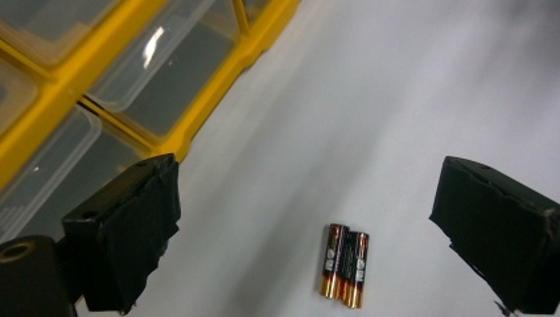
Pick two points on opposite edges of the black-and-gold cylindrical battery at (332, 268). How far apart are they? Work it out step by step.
True span ~ 4.8 cm
Edge pixels: (329, 298), (337, 224)
Span in the image = sqrt((337 - 329)**2 + (298 - 224)**2) = 74 px
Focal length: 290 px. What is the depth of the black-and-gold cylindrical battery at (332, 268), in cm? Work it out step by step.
Distance from the camera = focal length * true span / span in the image = 290 * 4.8 / 74 = 18.8 cm
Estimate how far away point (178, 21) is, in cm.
15.7
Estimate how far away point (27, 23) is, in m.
0.11
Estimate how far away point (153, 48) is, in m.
0.15
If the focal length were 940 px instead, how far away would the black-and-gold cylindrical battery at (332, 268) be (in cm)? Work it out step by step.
Distance from the camera = focal length * true span / span in the image = 940 * 4.8 / 74 = 61.0 cm
